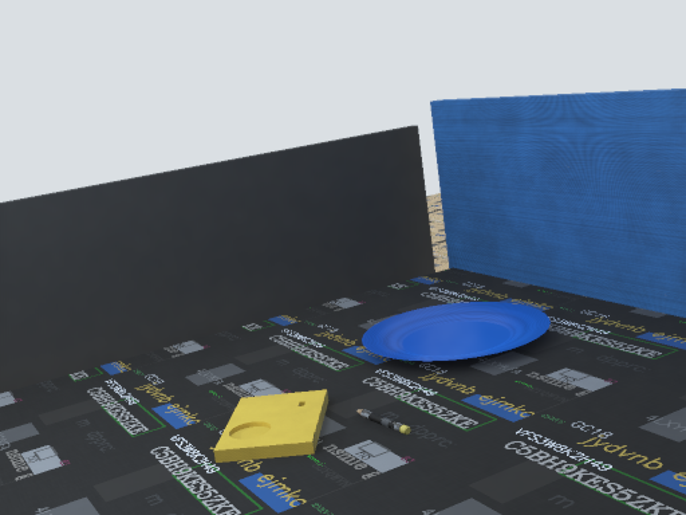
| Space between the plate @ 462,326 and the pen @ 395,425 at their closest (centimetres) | 12.8 centimetres |
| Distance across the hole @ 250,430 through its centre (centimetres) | 4.6 centimetres |
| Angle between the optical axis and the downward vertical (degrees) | 78° |
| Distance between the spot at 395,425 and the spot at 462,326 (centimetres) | 34.2 centimetres |
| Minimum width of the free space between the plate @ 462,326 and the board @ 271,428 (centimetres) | 10.9 centimetres |
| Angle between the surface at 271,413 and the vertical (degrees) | 90° |
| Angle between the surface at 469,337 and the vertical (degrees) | 90° |
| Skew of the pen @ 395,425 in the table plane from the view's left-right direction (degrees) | 55° |
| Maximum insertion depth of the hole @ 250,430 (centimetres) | 0.6 centimetres |
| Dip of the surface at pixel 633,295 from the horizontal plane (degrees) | 90° |
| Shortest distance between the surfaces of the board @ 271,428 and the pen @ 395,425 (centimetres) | 3.6 centimetres |
